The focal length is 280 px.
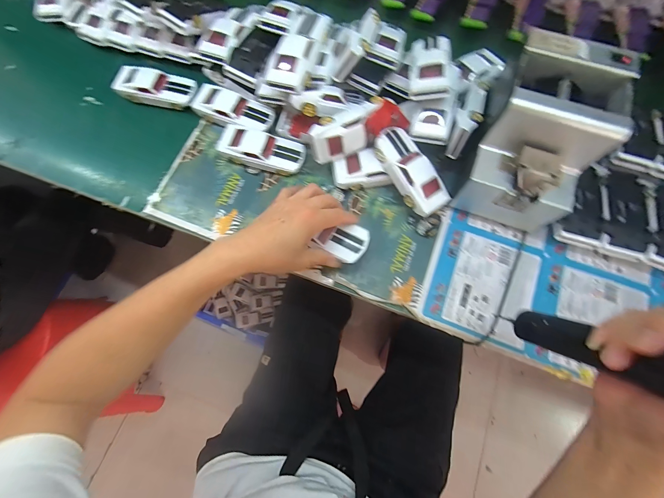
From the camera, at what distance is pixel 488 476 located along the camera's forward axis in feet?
3.077

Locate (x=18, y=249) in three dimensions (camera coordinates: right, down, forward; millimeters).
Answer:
(-742, 1, 661)

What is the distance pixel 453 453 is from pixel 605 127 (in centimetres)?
112.8

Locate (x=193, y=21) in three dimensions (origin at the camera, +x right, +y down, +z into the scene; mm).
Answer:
(-220, -360, 442)

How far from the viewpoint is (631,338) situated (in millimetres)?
192

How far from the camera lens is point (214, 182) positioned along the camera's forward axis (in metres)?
0.443

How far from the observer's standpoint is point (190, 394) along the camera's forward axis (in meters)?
1.022

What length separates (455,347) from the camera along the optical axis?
559mm

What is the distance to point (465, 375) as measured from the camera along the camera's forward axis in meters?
1.063

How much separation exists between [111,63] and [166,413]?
1066 millimetres

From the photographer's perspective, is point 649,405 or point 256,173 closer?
point 649,405

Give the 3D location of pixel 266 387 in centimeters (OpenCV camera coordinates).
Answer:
(-11.9, 25.2, 50.8)

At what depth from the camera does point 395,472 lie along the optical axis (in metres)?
0.437

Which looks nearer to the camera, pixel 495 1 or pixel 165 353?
pixel 495 1

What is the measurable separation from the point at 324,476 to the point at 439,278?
33.4 cm

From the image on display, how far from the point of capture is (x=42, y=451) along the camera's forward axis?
22.5 centimetres

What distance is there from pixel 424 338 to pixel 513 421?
0.766 m

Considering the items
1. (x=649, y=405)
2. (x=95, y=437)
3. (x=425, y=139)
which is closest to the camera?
(x=649, y=405)

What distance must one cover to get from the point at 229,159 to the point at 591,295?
0.563m

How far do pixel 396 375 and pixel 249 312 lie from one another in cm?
62.7

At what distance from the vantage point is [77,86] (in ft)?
1.688

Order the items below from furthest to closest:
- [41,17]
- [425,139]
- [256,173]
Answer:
1. [41,17]
2. [256,173]
3. [425,139]
